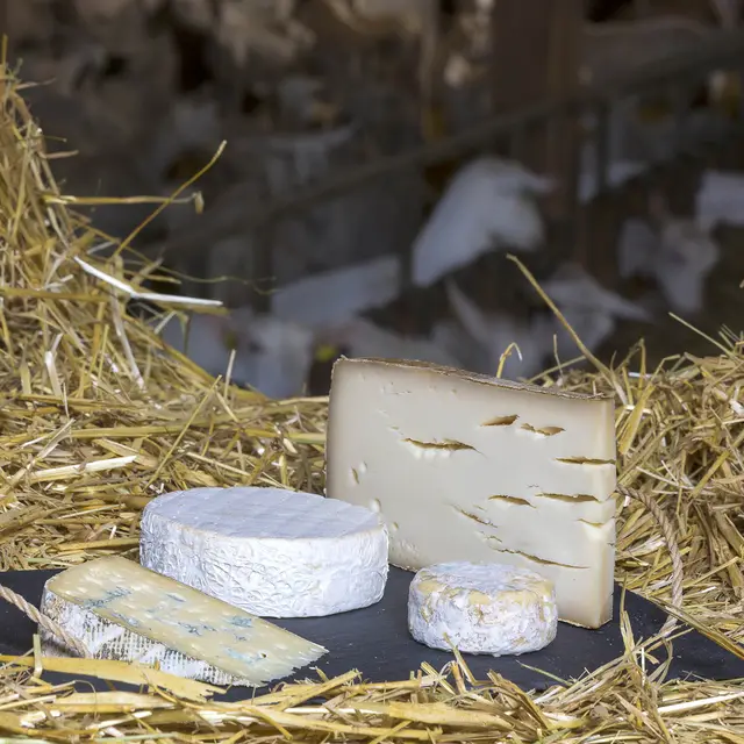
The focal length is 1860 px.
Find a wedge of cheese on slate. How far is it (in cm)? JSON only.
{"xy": [165, 627], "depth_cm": 87.9}
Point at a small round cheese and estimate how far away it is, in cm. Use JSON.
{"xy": [267, 550], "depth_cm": 93.1}
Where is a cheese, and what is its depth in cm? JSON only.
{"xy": [480, 473], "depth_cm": 98.4}
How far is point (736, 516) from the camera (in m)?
1.047
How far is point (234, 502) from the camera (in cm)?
100.1
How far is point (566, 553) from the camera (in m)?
0.957
